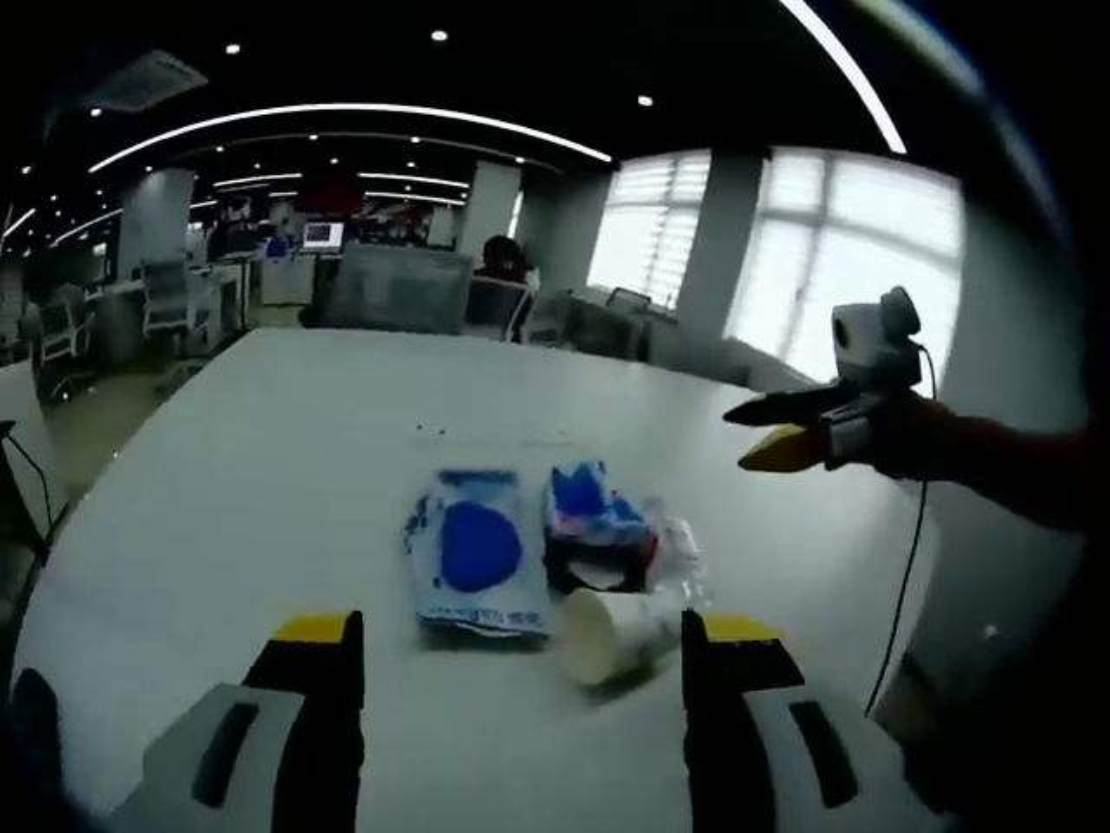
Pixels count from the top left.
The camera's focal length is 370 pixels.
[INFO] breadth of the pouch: 123 millimetres
